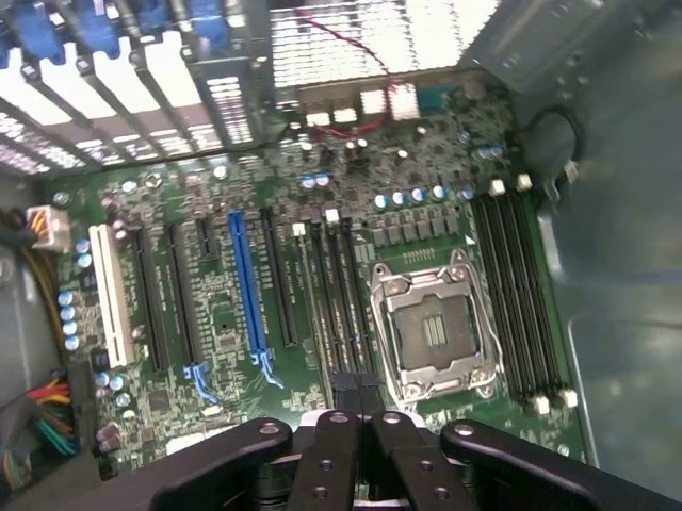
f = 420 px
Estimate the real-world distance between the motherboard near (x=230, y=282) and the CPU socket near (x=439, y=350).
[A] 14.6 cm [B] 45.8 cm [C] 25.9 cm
[A] 14.6 cm
